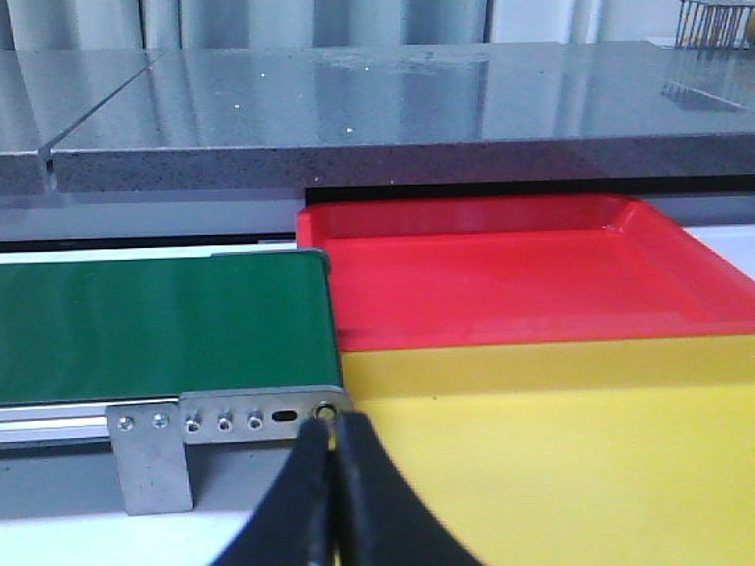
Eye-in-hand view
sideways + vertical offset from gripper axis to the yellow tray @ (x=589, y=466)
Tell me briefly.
Move 135 millimeters to the right and 141 millimeters down.

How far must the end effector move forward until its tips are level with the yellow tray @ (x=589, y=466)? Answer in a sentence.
Depth-wise, along the approach, the yellow tray @ (x=589, y=466) lies in front of the fingers by 198 millimeters.

